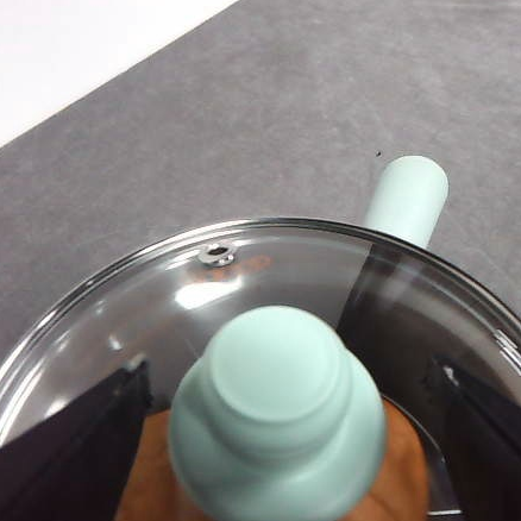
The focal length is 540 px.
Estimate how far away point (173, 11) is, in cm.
58.1
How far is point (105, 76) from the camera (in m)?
0.543
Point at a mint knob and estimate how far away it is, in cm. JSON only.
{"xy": [278, 416], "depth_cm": 10.4}
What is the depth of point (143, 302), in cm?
18.4
